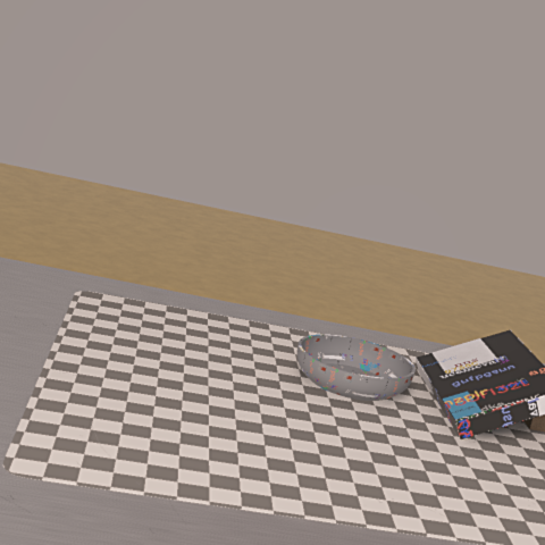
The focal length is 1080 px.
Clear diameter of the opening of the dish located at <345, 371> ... 10.0 cm
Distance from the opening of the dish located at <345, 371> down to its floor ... 2.3 cm
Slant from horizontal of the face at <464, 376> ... 27°
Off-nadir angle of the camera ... 76°
